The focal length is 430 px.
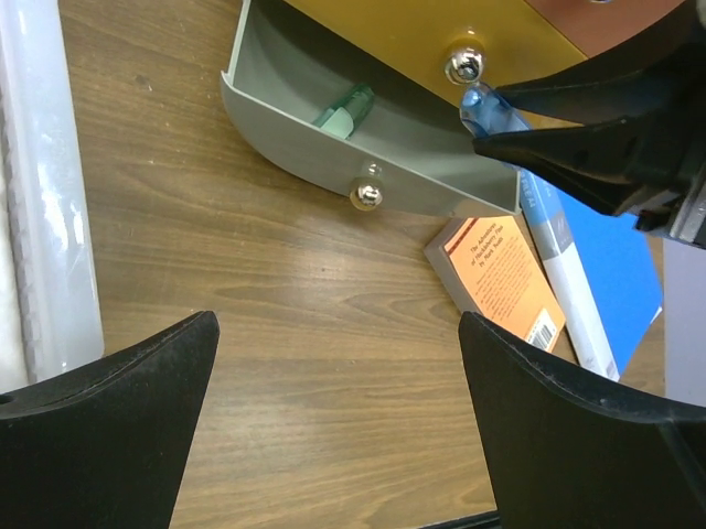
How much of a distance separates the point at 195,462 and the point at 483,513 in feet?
0.94

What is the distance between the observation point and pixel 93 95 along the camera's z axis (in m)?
0.25

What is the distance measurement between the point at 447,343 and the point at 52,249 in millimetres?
320

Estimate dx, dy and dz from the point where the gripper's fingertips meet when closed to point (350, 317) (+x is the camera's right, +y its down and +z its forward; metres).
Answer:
(0.002, 0.019, 0.191)

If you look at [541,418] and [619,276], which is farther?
[619,276]

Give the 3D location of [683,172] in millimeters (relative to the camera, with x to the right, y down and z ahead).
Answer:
(101, -30, 132)

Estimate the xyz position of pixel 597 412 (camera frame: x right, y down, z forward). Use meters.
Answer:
(0.038, 0.022, 0.067)

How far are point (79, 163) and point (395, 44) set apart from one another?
167mm

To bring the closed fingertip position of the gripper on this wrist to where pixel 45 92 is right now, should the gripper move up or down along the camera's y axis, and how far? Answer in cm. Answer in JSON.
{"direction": "up", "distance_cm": 8.2}

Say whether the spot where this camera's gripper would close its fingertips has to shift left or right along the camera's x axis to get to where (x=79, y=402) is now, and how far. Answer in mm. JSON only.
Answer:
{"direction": "left", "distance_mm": 43}

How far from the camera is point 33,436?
0.07 metres

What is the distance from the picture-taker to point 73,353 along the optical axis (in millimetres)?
149

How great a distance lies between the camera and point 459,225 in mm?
382

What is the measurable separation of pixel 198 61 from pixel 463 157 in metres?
0.20

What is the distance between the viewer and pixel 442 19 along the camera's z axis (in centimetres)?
21.2

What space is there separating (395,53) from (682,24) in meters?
0.14

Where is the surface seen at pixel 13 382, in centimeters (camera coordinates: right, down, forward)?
(-12.6, 4.2, 15.7)

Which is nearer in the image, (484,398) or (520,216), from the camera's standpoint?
(484,398)

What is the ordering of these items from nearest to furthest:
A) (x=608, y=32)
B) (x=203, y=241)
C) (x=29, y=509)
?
(x=29, y=509), (x=608, y=32), (x=203, y=241)

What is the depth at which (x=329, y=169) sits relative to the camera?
0.27m

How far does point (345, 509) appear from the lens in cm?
32.7

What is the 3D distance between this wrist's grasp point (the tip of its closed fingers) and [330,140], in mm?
121

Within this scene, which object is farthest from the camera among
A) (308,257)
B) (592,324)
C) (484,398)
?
(592,324)

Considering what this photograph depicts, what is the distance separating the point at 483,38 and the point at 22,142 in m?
0.21

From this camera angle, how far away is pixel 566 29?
8.17 inches

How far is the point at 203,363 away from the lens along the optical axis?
5.39 inches

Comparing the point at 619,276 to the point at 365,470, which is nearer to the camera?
the point at 365,470
